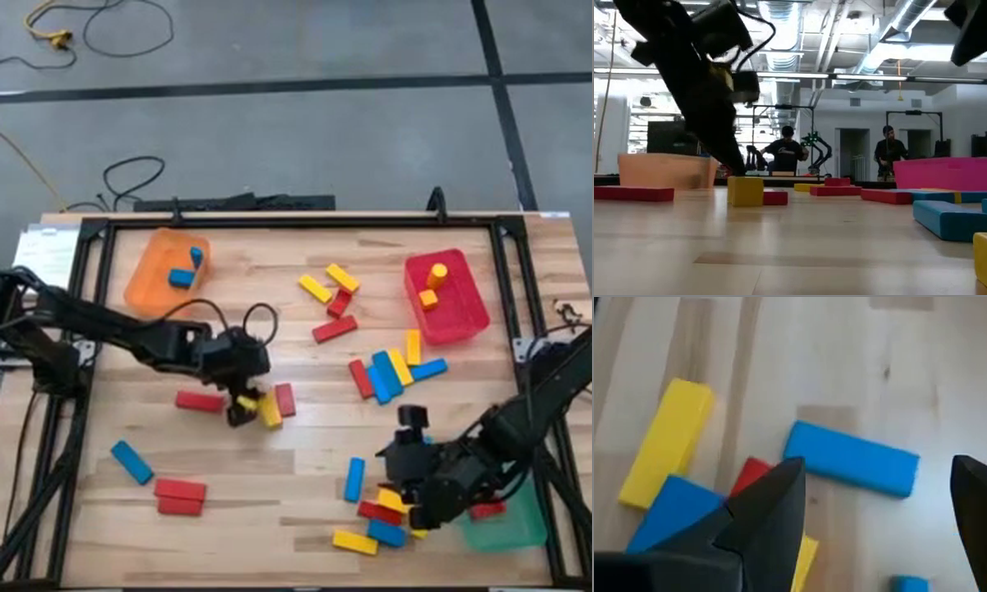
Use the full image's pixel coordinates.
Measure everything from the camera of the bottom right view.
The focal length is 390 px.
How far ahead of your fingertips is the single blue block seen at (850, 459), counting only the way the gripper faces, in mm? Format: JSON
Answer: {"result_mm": 100}
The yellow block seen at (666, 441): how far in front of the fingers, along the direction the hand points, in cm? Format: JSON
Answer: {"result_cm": 10}
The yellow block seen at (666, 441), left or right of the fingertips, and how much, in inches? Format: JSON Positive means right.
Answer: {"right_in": -4}
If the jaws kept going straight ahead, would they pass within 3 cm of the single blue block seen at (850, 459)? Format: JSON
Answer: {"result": false}
